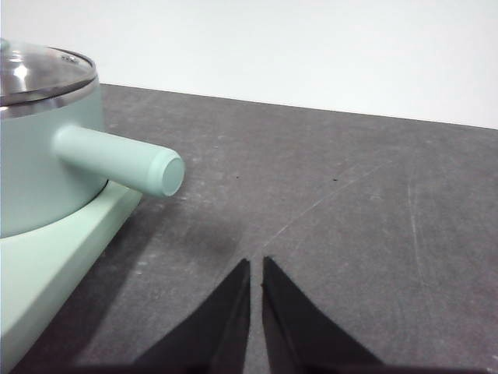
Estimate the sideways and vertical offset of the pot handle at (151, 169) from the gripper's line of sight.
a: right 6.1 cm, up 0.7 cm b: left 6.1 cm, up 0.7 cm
b
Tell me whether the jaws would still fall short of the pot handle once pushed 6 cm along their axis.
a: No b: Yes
b
